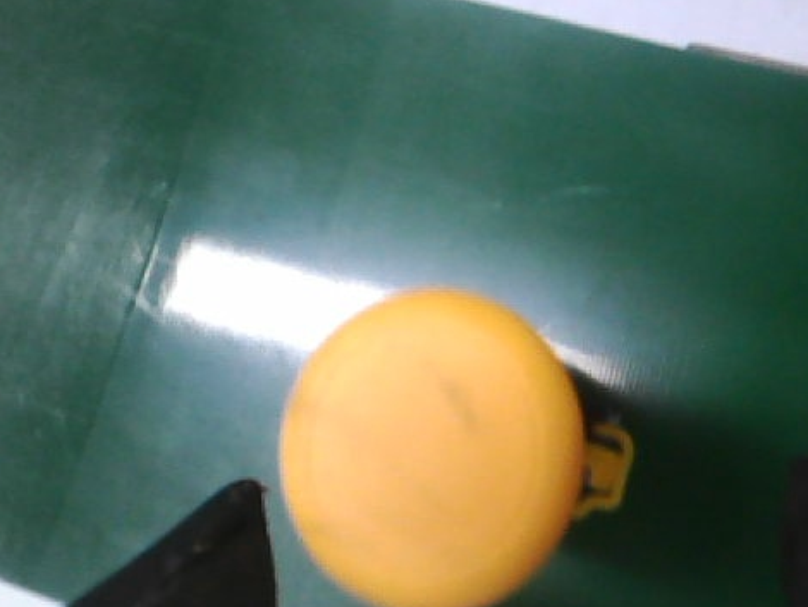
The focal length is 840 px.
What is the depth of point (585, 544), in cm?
16.6
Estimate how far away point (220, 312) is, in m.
0.183
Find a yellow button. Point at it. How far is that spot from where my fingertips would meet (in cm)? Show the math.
Where the fingertips would meet: pixel (533, 535), depth: about 11.7 cm
Yellow button: pixel (432, 429), depth: about 10.7 cm
Forward = object depth - fingertip depth = 10.7 - 11.7 = -1.0 cm
Right of the fingertips: about -1.3 cm
Down from the fingertips: about -1.6 cm
Total distance = sqrt(forward^2 + right^2 + down^2) = sqrt((-1.0)^2 + (-1.3)^2 + (-1.6)^2) = 2.3 cm
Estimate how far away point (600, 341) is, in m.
0.172
